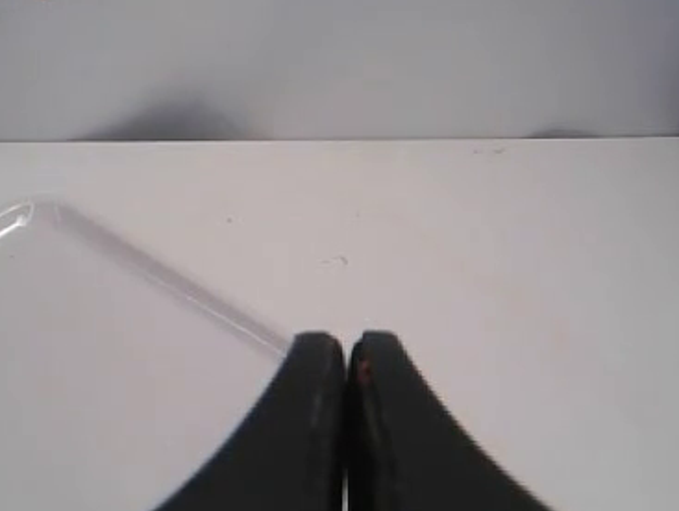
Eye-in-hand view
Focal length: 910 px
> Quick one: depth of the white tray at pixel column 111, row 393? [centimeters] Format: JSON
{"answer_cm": 49}
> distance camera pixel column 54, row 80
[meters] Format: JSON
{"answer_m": 0.65}
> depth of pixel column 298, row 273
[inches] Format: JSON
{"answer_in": 23}
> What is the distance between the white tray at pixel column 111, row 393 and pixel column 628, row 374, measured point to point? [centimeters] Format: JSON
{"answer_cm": 29}
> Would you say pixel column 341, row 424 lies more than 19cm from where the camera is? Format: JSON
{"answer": false}
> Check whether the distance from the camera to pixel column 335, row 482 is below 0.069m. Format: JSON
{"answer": false}
